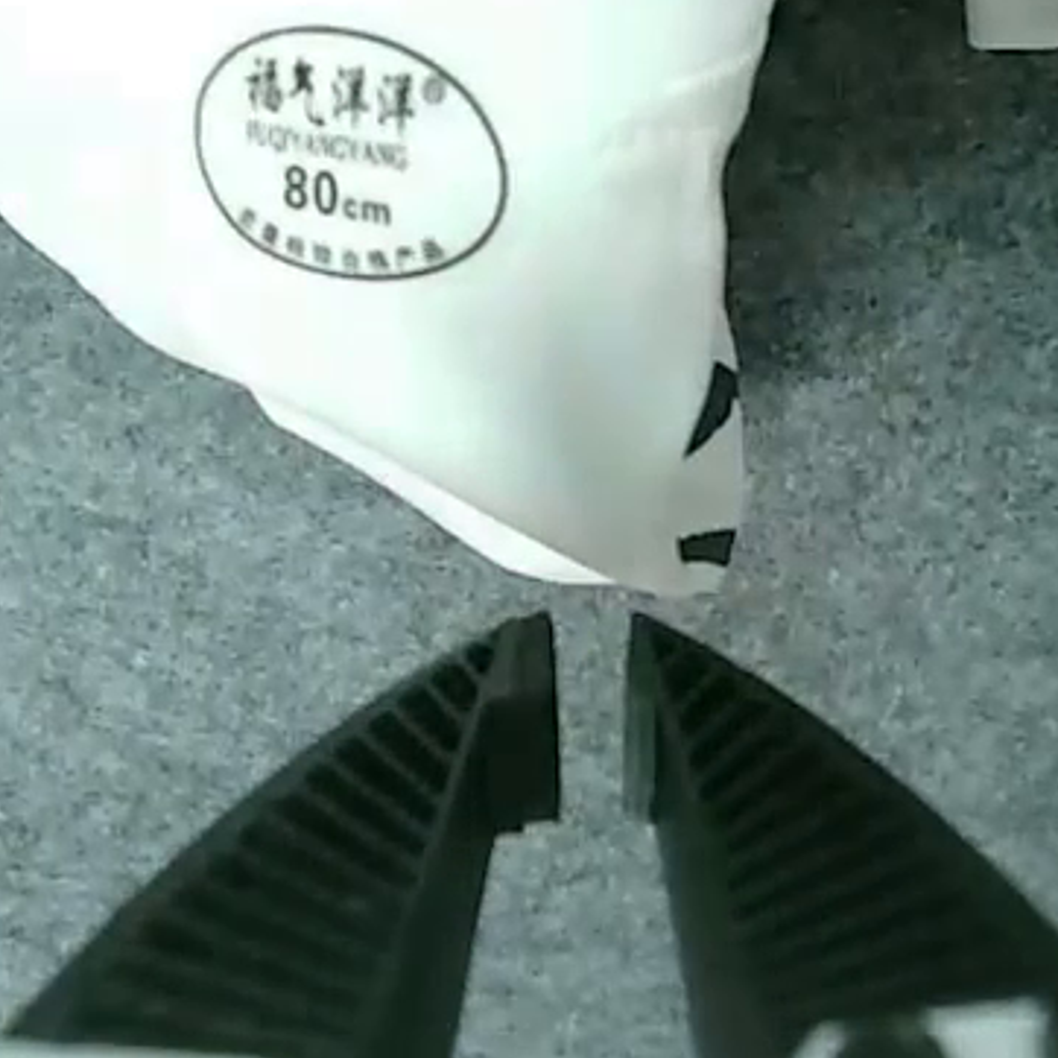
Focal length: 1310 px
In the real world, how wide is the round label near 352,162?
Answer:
It measures about 2.1 cm.
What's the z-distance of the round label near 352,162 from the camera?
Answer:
I'd say 11.5 cm.
